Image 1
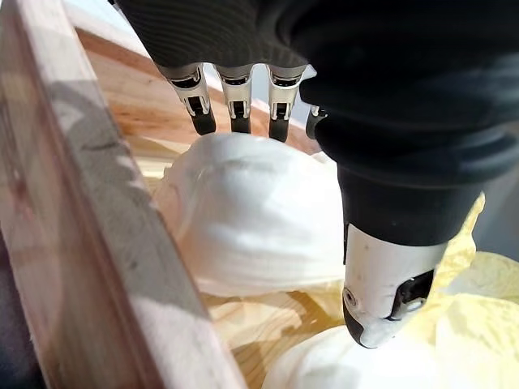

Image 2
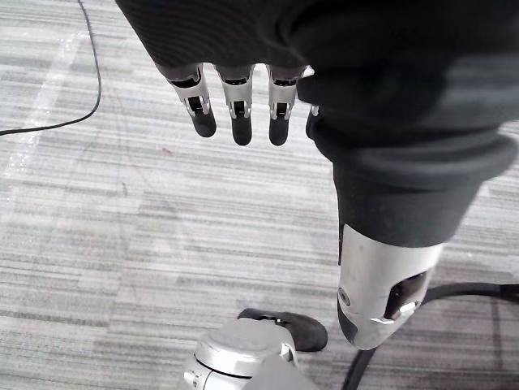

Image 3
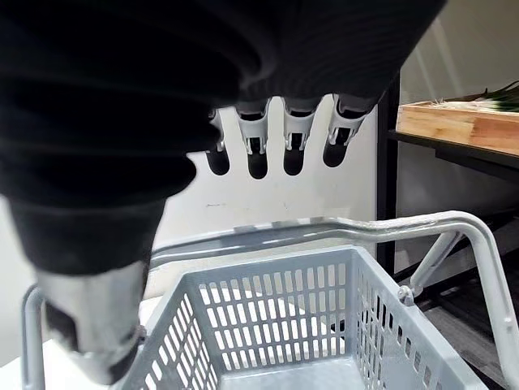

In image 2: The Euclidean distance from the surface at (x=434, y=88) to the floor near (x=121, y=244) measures 62.3 centimeters.
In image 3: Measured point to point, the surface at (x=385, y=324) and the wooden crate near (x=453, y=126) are 55.0 centimeters apart.
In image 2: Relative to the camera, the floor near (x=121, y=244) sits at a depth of 54.6 centimeters.
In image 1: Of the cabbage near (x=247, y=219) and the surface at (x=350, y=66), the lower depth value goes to the surface at (x=350, y=66).
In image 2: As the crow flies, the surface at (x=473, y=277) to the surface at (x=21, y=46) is 130.5 centimeters.
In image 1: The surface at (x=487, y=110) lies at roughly 4.1 centimeters from the camera.
